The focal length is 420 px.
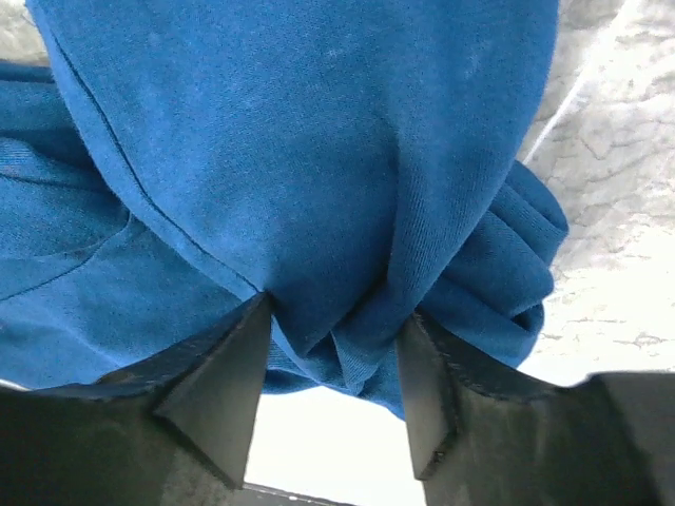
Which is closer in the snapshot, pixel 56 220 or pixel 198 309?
pixel 56 220

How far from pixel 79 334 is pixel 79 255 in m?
0.037

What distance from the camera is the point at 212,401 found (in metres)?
0.085

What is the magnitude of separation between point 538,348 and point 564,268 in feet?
0.145

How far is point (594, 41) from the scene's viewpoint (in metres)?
0.113

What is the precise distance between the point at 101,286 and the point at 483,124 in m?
0.138

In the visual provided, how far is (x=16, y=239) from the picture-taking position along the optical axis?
0.121 meters

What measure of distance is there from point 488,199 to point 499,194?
0.081 feet

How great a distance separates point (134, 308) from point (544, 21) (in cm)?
15.4

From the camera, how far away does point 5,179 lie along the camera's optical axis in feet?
0.378

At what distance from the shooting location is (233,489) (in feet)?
0.333

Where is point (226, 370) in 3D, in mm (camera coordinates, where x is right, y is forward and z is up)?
(-27, 94, -27)

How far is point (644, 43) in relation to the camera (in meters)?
0.111

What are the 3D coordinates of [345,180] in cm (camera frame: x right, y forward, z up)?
(0.0, 10.6, 1.8)

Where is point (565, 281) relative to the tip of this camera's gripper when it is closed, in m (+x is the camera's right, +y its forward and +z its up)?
(0.090, 0.010, 0.006)

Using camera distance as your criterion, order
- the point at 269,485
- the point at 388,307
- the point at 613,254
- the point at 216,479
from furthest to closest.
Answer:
the point at 269,485 → the point at 613,254 → the point at 388,307 → the point at 216,479

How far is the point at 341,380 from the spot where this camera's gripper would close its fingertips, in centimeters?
2.9

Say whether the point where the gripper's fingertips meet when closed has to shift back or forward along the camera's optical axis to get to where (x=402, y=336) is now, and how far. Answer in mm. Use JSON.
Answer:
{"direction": "back", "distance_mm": 28}

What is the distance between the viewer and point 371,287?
125 millimetres

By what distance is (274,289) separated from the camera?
12.8 cm

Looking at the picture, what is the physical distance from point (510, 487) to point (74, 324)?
0.162 m

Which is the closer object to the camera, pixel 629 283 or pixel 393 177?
pixel 393 177

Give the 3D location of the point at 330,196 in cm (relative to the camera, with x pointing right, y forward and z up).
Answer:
(-0.4, 10.8, 1.4)

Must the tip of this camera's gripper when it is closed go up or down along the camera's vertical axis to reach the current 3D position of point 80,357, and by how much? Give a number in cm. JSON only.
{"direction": "down", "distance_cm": 3.0}

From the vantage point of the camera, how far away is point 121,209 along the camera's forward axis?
13.5 centimetres

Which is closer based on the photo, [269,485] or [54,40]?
[54,40]

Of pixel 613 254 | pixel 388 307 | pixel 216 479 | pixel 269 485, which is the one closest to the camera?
pixel 216 479
